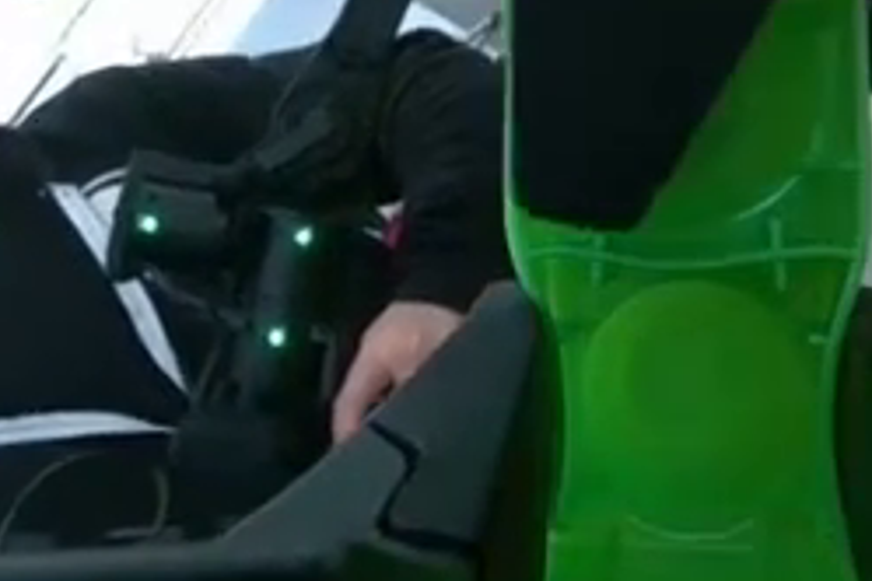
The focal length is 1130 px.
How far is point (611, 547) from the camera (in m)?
0.102
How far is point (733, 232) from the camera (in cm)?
10.1
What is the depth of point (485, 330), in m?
0.090
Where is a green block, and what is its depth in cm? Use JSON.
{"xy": [698, 306], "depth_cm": 10.2}
